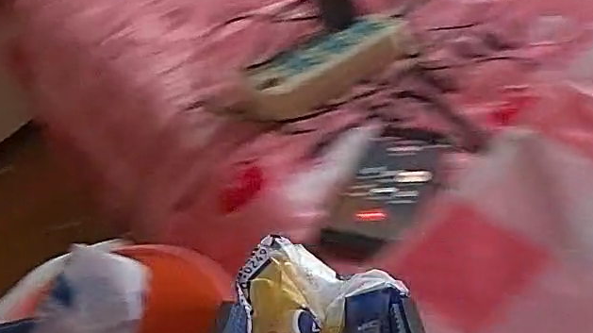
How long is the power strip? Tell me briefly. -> It's 18.3 cm long.
